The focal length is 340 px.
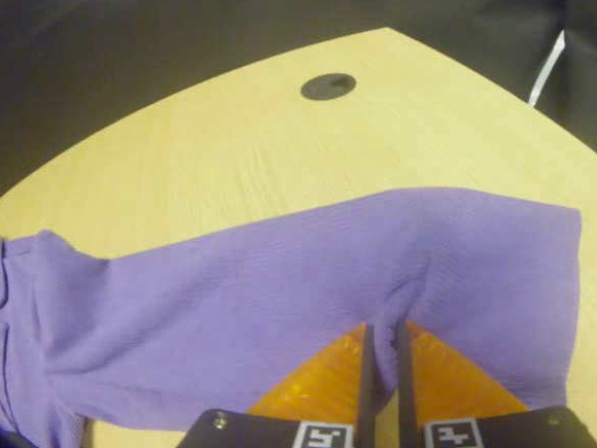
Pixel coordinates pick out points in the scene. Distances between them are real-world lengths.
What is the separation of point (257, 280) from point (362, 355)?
72mm

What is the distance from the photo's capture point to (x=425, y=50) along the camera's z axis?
28.5 cm

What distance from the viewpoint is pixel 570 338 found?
97mm

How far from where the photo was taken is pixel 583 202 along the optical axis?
0.13 m

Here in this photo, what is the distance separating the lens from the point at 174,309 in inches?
6.64

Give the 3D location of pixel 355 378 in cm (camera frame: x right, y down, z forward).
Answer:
(1.6, 6.0, 10.0)

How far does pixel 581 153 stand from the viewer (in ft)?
0.49

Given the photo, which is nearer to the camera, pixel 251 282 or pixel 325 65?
pixel 251 282

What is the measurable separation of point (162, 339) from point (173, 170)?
15.2 cm

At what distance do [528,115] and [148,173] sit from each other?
0.31 meters

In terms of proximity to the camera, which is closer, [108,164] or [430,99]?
[430,99]

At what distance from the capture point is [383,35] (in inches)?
13.42

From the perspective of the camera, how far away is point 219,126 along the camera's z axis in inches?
10.94

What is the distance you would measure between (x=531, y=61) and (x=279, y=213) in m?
0.48

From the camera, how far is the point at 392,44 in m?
0.31

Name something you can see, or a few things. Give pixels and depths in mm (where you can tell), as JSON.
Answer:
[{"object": "light wooden desk", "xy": [364, 140], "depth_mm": 213}, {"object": "purple ribbed fabric garment", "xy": [24, 314]}]

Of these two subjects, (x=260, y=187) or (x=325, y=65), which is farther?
(x=325, y=65)

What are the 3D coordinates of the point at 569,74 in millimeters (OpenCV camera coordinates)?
(366, -240, 299)
